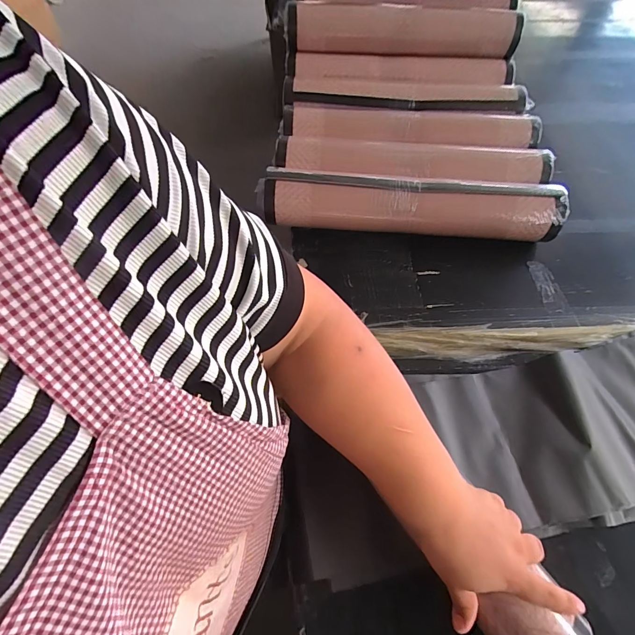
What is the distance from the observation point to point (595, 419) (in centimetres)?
47.8

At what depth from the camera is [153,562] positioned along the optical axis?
188mm

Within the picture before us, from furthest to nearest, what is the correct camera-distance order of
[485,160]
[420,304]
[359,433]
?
[485,160] → [420,304] → [359,433]

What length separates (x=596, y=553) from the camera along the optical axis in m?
0.429

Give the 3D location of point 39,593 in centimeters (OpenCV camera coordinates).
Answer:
(-11.3, 11.2, 14.6)

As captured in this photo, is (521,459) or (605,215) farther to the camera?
(605,215)

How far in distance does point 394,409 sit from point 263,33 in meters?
2.300

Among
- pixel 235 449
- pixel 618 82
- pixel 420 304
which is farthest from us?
pixel 618 82

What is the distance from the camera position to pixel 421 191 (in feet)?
1.954

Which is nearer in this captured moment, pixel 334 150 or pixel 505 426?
pixel 505 426

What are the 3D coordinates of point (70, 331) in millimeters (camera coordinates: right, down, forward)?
(-101, 6, 147)

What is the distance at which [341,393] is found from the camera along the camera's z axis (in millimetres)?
291

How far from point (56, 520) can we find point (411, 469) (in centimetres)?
24.8

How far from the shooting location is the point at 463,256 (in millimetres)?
633

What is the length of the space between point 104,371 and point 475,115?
0.801 m

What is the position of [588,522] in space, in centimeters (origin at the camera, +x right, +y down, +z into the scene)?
(32.4, 24.5, 43.0)

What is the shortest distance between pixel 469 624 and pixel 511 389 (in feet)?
0.938

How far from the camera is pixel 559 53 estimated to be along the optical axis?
3.090 feet

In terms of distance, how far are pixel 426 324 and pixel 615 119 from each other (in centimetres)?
71.1

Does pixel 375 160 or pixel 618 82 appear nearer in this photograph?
pixel 375 160

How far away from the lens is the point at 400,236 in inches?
25.35

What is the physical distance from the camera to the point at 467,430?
19.57 inches

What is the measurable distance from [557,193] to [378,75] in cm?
48.9
